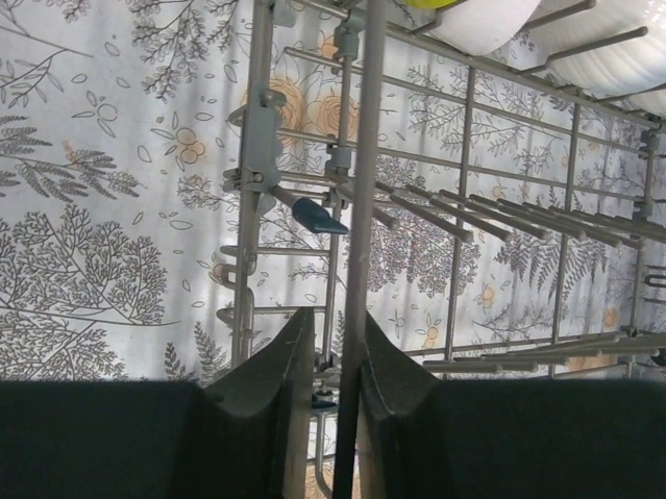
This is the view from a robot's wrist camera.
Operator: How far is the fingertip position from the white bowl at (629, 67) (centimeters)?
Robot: roughly 22.2 centimeters
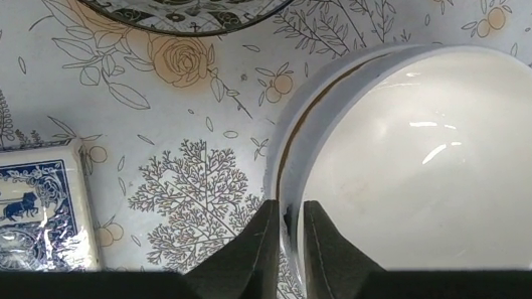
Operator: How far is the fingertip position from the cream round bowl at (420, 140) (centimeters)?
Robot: roughly 8.4 centimeters
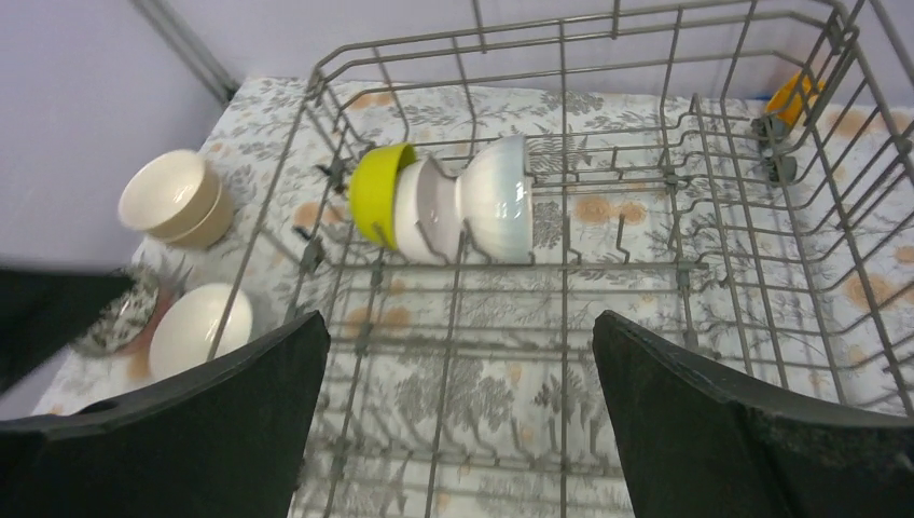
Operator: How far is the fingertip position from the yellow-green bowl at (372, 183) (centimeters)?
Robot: roughly 30.8 centimeters
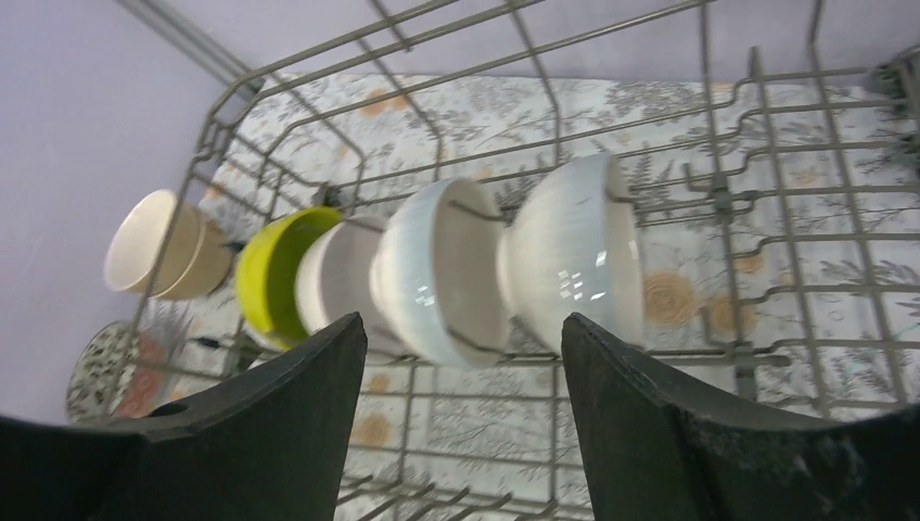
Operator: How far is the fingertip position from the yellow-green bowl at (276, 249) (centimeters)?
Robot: roughly 21.1 centimeters
